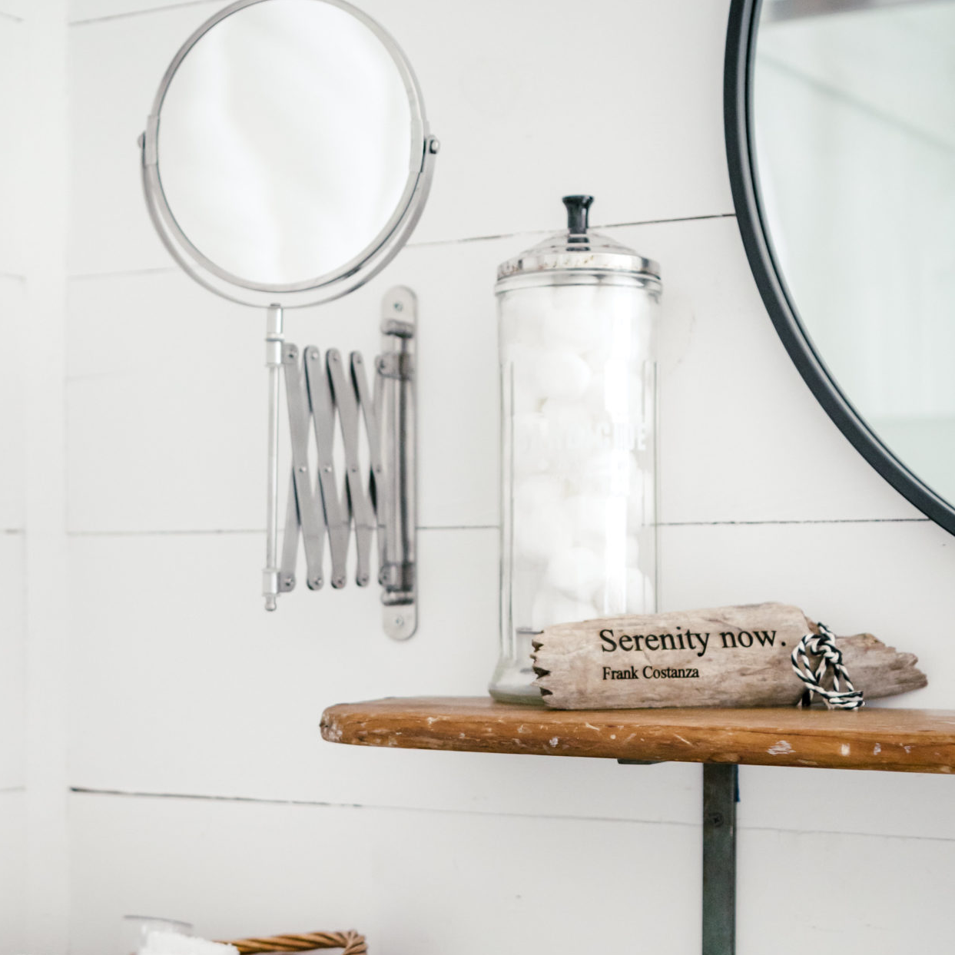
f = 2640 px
1. What's the physical length of the glass apothecary jar at (574,438)? Answer in centimeters.
25 cm
2. What's the camera depth reading for the glass apothecary jar at (574,438)? Answer in centimeters.
131 cm
